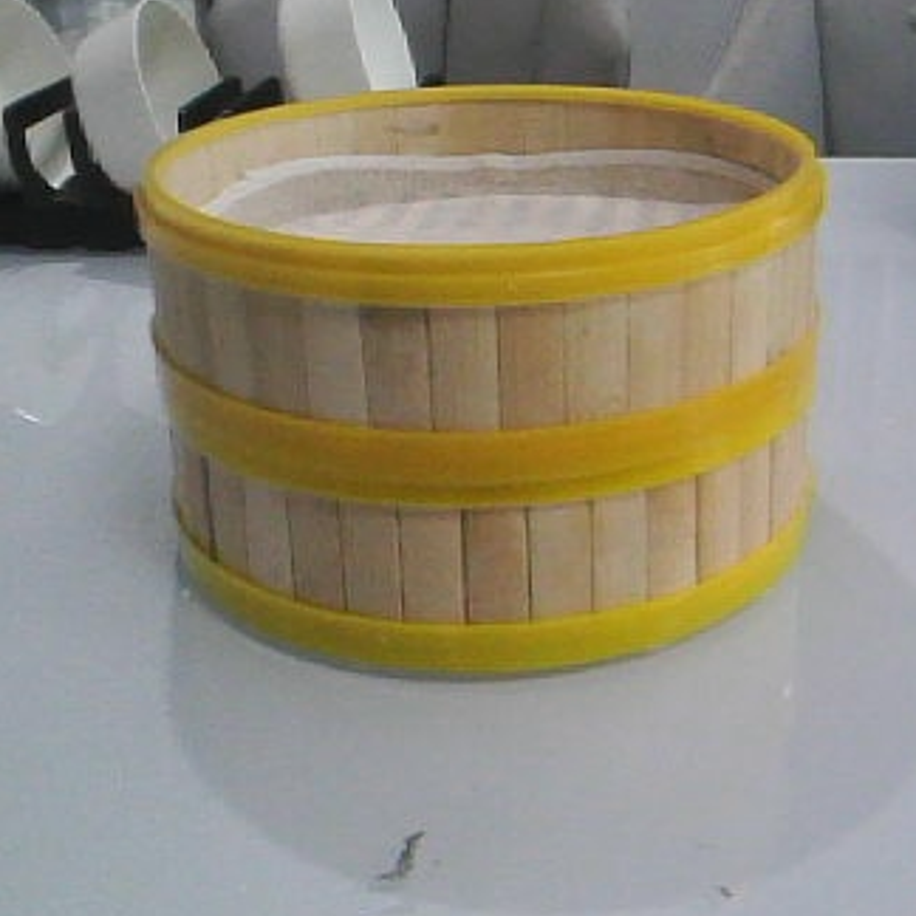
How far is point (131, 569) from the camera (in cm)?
46.4
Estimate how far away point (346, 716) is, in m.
0.388
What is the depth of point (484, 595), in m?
0.390
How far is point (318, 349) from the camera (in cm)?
36.8
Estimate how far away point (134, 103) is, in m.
0.727
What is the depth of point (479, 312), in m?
0.358
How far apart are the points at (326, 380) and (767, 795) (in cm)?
15.9
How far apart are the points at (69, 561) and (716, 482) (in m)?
0.223
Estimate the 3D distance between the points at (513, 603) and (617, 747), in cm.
5.0
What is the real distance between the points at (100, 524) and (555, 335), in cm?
21.8
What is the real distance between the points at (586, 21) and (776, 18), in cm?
41.7
